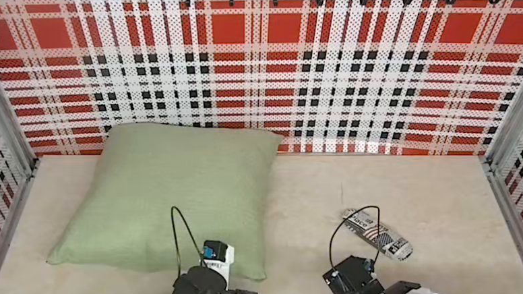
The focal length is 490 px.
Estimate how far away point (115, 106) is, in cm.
117.2
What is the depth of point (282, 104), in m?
1.179
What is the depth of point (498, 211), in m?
1.148
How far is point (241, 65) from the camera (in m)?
1.088
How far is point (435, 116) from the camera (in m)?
1.204
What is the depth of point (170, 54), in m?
1.065
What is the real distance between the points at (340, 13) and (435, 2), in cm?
18.4
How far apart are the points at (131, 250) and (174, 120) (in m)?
0.402
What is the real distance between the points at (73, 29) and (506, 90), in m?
0.959
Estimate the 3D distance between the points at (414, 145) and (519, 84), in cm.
26.8
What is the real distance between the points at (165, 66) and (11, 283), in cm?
56.5
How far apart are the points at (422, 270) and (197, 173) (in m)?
0.509
